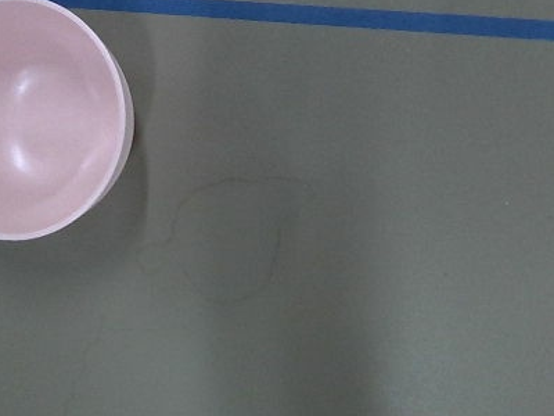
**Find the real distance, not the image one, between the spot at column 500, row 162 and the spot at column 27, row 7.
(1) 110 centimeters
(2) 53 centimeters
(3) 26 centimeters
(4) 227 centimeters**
(3)

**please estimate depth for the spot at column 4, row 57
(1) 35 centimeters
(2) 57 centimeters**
(1)

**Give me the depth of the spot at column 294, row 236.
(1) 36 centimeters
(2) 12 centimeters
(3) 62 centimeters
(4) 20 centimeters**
(1)

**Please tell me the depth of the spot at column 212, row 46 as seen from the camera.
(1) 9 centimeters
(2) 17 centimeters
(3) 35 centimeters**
(3)

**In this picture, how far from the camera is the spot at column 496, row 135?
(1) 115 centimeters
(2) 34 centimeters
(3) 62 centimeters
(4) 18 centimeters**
(2)

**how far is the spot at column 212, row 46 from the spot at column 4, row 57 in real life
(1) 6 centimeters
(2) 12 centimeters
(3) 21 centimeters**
(2)

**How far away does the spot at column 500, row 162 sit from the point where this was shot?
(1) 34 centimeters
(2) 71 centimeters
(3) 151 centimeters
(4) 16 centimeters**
(1)

